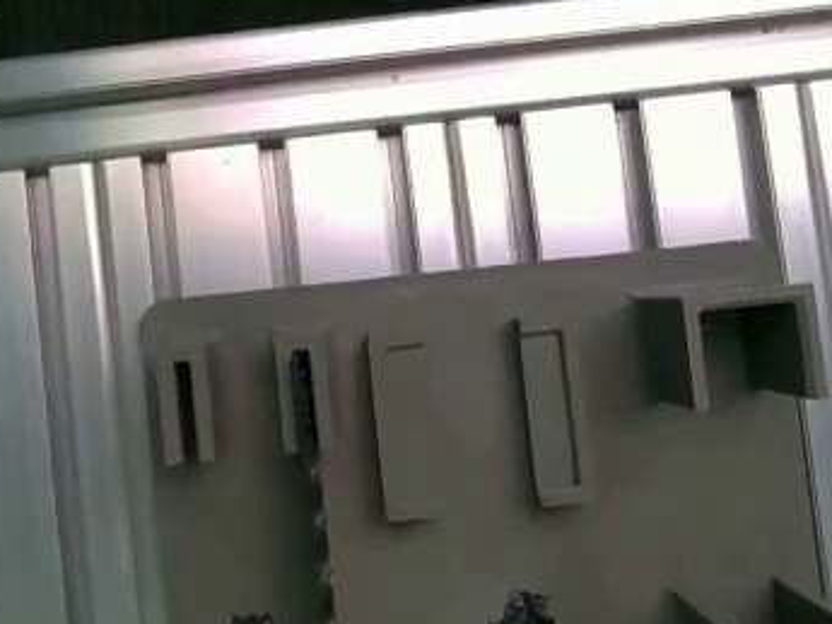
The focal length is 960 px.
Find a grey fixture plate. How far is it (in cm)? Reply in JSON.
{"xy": [577, 432], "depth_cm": 29.3}
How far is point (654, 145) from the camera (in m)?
0.318
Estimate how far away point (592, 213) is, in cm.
31.6
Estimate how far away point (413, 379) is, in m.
0.299
